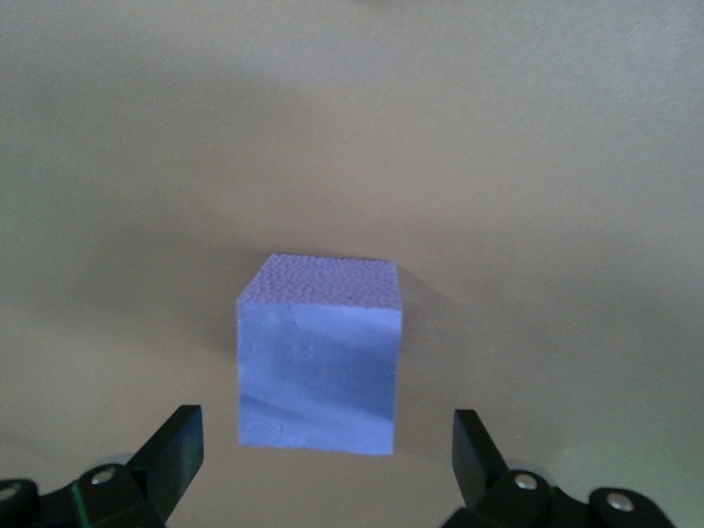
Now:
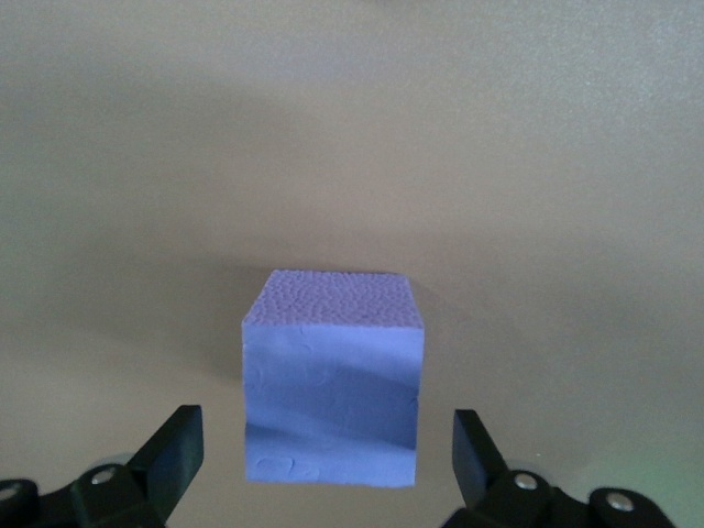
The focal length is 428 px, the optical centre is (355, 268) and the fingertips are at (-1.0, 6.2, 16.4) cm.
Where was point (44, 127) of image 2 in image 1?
[63, 115]
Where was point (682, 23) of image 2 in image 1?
[661, 29]
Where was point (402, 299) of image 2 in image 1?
[386, 284]
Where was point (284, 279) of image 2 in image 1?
[280, 263]
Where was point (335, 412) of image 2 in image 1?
[321, 384]
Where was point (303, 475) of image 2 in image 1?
[290, 441]
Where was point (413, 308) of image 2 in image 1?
[395, 292]
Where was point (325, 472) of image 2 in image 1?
[310, 439]
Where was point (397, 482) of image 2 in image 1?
[376, 450]
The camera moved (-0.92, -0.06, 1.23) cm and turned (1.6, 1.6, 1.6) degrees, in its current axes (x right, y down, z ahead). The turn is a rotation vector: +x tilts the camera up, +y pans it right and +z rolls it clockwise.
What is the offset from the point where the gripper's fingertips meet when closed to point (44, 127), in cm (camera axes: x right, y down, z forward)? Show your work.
Same point in image 1: (63, 115)
Lens distortion: small
Without the rotation = (63, 115) rotated by (-1.6, -1.6, -1.6) degrees = (44, 134)
Shift in y = 134 - 127 = 7 px, too small to triangulate
Depth ≈ 17.0 cm
Right of the camera ≈ -12.5 cm
Down from the camera ≈ -5.7 cm
From the fingertips = (right, down, depth) - fingertips = (-12.5, -5.7, 17.0) - (-1.0, 6.2, 16.4) = (-11.5, -11.9, 0.6) cm
Is that point where the fingertips would close? no
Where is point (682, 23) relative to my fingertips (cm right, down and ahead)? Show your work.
Same point in image 1: (661, 29)
Lens distortion: small
Without the rotation = (661, 29) rotated by (-1.6, -1.6, -1.6) degrees = (633, 41)
Shift in x = 633 - 682 = -49 px
Pixels from centre = 633 - 355 = 278 px
Depth = (focal length * move right - pixels from centre * move ahead) / shift = (428 * (-0.92) - 278 * 1.23) / (-49) = (-393.76 - 341.94) / (-49) = -735.7 / (-49) = 15.0 cm
Right of the camera = (x - centre x) * depth / focal length = (682 - 355) * 15.0 / 428 = 11.5 cm
Down from the camera = (y - centre y) * depth / focal length = (23 - 268) * 15.0 / 428 = -8.6 cm
From the fingertips = (right, down, depth) - fingertips = (11.5, -8.6, 15.0) - (-1.0, 6.2, 16.4) = (12.5, -14.8, -1.4) cm
Is that point where the fingertips would close? no
